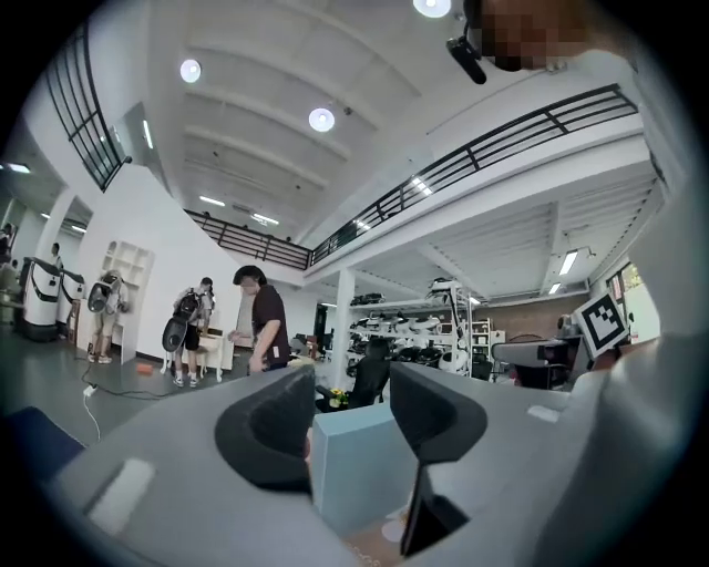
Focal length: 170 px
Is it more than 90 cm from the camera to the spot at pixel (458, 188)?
Yep.

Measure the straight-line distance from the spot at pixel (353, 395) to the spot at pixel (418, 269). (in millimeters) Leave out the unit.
3222

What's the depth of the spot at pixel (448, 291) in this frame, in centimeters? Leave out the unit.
164.1

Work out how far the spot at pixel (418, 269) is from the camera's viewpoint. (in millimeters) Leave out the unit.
3746

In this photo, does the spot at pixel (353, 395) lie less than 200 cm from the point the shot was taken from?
Yep.

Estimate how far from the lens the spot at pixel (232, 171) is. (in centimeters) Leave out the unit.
456.7

